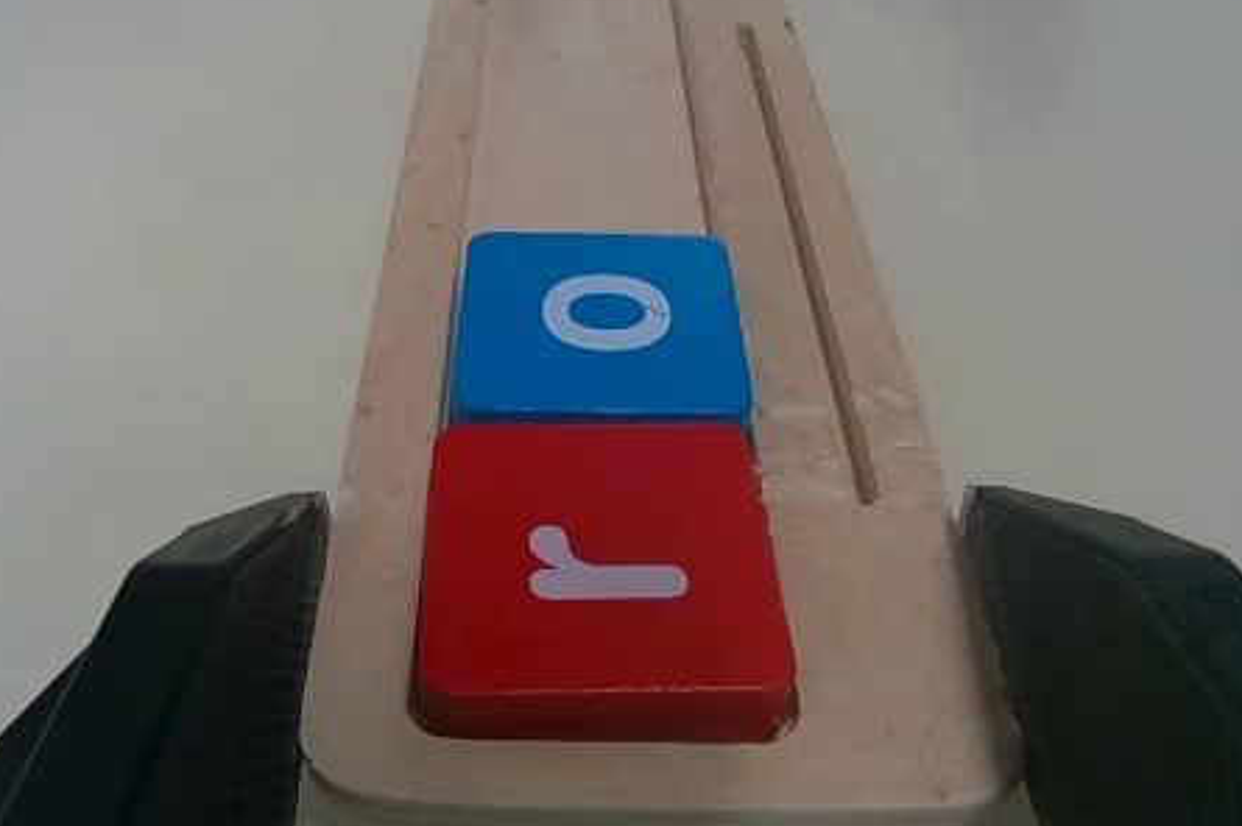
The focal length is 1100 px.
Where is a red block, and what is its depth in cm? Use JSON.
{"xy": [601, 604], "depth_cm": 9.2}
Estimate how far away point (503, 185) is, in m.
0.153
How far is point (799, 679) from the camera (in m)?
0.093
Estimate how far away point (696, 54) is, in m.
0.177
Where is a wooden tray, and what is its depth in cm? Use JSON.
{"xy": [601, 90], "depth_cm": 17.4}
